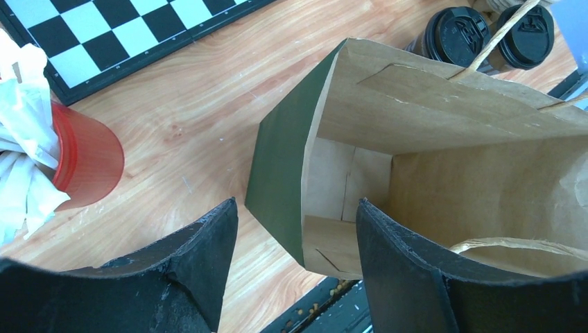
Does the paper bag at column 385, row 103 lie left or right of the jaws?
right

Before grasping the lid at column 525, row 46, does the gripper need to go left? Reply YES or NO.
NO

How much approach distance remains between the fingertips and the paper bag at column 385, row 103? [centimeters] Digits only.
10.5

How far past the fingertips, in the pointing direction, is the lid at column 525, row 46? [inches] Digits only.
11.9

